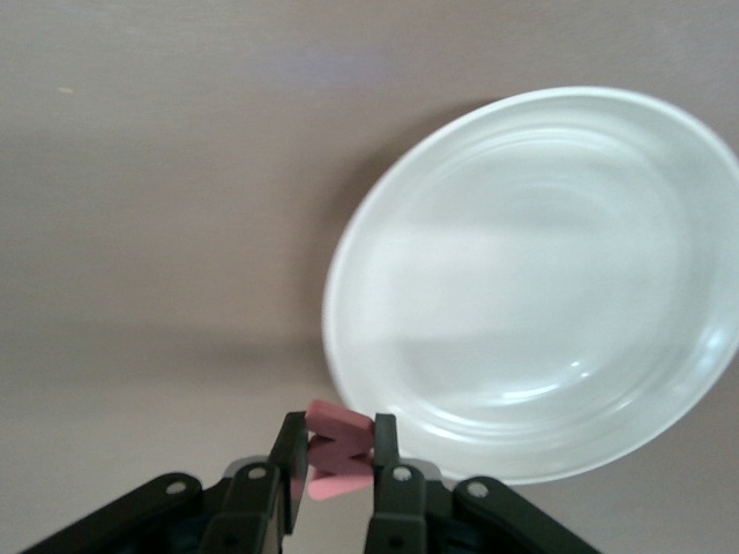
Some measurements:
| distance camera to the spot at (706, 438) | 26.7 centimeters |
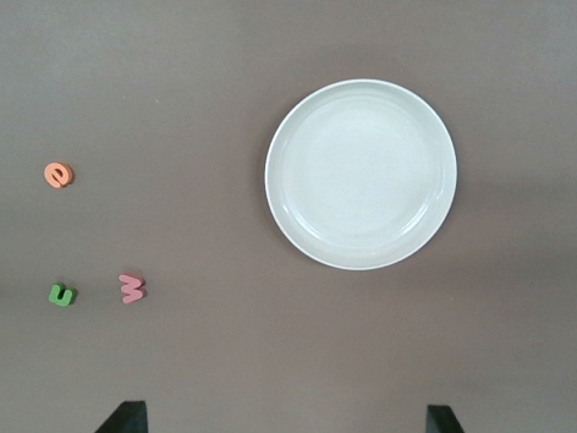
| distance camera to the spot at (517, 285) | 53.2 centimeters |
